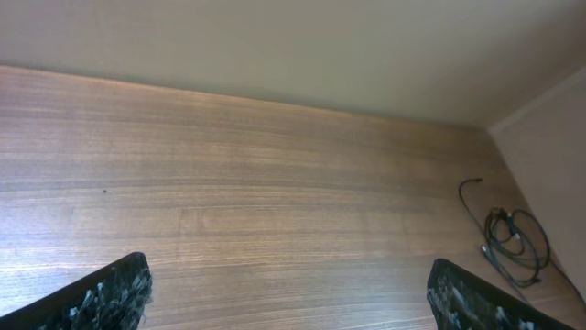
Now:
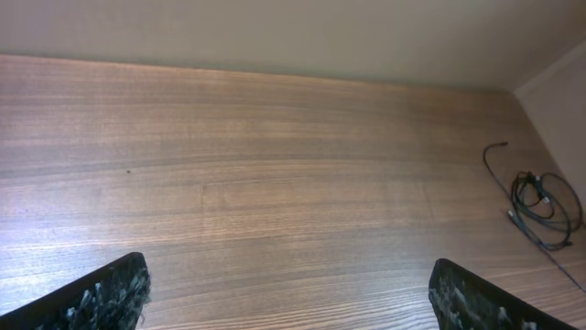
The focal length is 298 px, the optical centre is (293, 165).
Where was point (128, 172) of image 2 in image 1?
[104, 192]
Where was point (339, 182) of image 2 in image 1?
[319, 212]
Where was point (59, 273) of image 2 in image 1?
[15, 299]
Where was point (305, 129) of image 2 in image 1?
[288, 157]
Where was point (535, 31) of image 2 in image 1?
[507, 77]
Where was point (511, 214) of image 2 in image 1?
[484, 249]
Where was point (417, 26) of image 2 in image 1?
[400, 64]
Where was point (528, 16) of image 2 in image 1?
[501, 64]
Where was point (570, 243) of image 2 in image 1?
[539, 280]
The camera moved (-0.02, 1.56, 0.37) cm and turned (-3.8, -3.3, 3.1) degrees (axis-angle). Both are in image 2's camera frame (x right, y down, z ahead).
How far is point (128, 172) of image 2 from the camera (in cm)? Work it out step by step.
Same point in image 1: (104, 192)
Lens distortion: small
Without the rotation = (104, 192) rotated by (3.8, 3.3, -3.1) degrees = (129, 181)
Parallax in y = 181 - 172 = 9 px, too small to triangulate
Estimated depth ≈ 51.6 cm
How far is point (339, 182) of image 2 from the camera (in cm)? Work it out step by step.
Same point in image 1: (319, 212)
Lens distortion: small
Without the rotation = (319, 212) rotated by (3.8, 3.3, -3.1) degrees = (338, 190)
Parallax in y = 190 - 182 = 8 px, too small to triangulate
Estimated depth ≈ 61.7 cm
